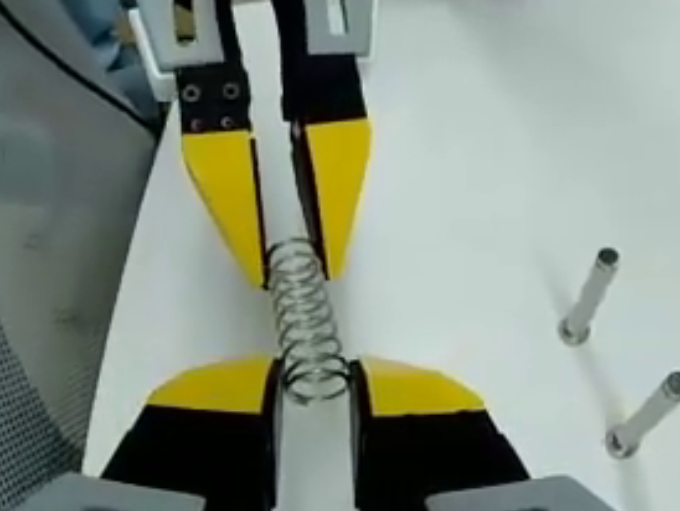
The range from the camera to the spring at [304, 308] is 5.6 in.
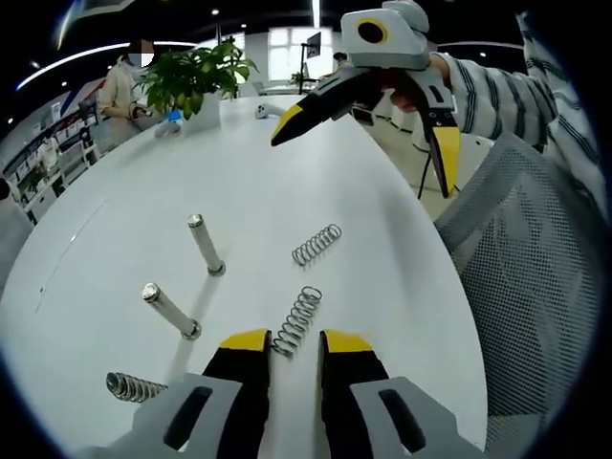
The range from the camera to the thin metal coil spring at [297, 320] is 5.4 in.
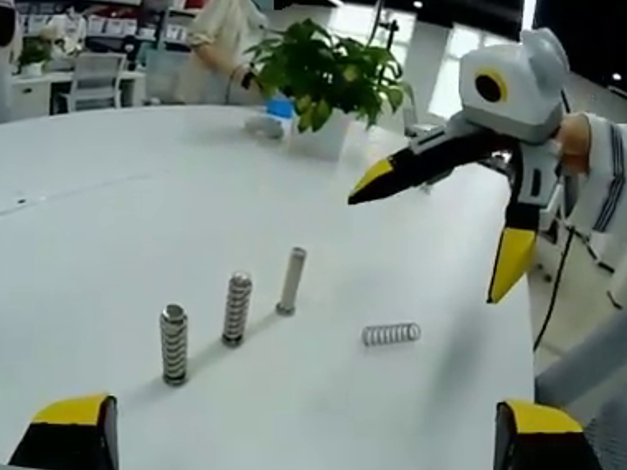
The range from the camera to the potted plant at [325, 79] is 28.6 in.
